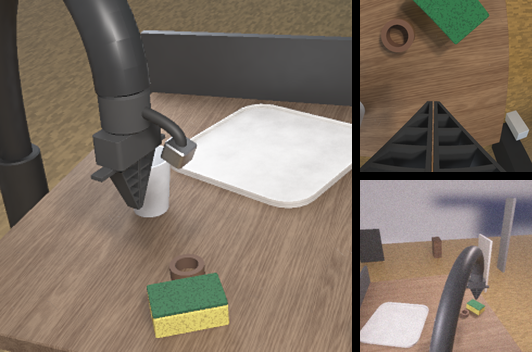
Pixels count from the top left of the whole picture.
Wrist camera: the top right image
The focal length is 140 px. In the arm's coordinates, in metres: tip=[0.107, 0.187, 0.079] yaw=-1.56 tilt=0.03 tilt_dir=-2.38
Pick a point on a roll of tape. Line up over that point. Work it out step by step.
Roll of tape: pixel (391, 42)
Spot straight below the gripper: (431, 54)
Offset right in the image ≈ -0.061 m
Offset up in the image ≈ 0.024 m
Image right, in the arm's axes = (cos(yaw), sin(yaw)) = (cos(-1.56), sin(-1.56)) = (0.011, -1.000)
Image up, in the arm's axes = (-sin(yaw), cos(yaw)) = (1.000, 0.011)
Move = offset right * image right + offset up * image up = -0.061 * (0.011, -1.000) + 0.024 * (1.000, 0.011) = (0.023, 0.061) m
New position = tip + move = (0.107, 0.187) + (0.023, 0.061) = (0.130, 0.248) m
Length of the move = sqrt(0.023^2 + 0.061^2) = 0.065 m
Lined up already (within 0.02 m)? 0.065 >= 0.02, so no
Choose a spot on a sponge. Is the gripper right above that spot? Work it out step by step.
Sponge: pixel (447, 2)
Spot straight below the gripper: (431, 54)
Offset right in the image ≈ 0.019 m
Offset up in the image ≈ 0.078 m
Image right, in the arm's axes = (cos(yaw), sin(yaw)) = (cos(-1.56), sin(-1.56)) = (0.011, -1.000)
Image up, in the arm's axes = (-sin(yaw), cos(yaw)) = (1.000, 0.011)
Move = offset right * image right + offset up * image up = 0.019 * (0.011, -1.000) + 0.078 * (1.000, 0.011) = (0.078, -0.018) m
New position = tip + move = (0.107, 0.187) + (0.078, -0.018) = (0.185, 0.169) m
Length of the move = sqrt(0.078^2 + (-0.018)^2) = 0.080 m
Lined up (within 0.02 m)? 0.080 >= 0.02, so no
